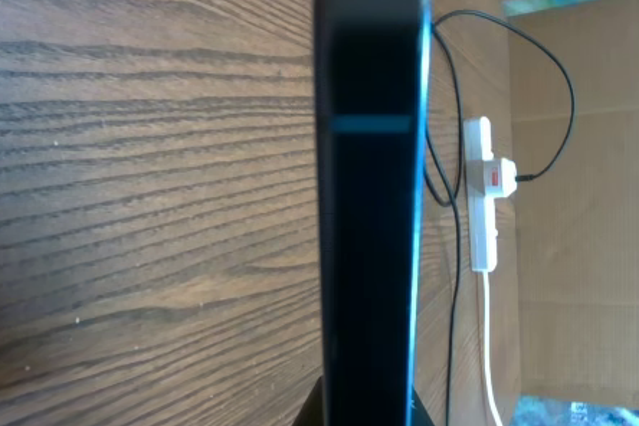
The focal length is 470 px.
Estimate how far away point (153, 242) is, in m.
0.181
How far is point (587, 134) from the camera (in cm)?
91.3
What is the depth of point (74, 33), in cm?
15.4
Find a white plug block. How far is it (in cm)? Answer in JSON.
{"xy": [491, 183], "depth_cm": 60.2}
